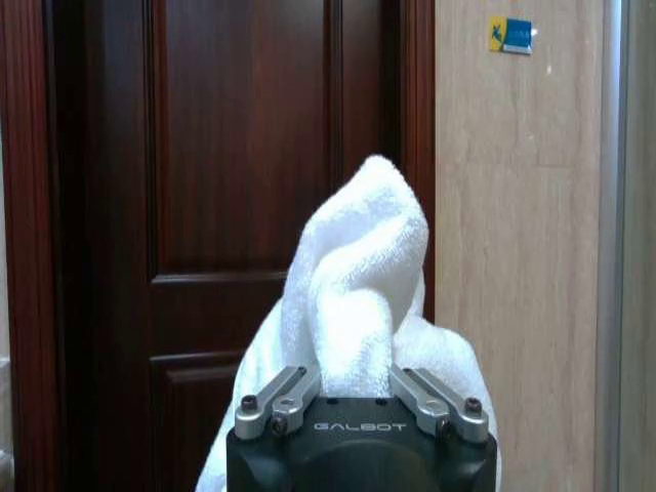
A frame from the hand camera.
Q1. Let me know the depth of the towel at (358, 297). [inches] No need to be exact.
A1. The towel at (358, 297) sits about 7 in away.

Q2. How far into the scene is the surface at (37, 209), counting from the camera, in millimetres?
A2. Close to 560 mm.

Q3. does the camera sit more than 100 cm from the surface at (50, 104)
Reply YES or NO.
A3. NO

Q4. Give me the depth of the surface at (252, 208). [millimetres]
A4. Approximately 756 mm.

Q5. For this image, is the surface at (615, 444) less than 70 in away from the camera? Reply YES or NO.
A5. YES

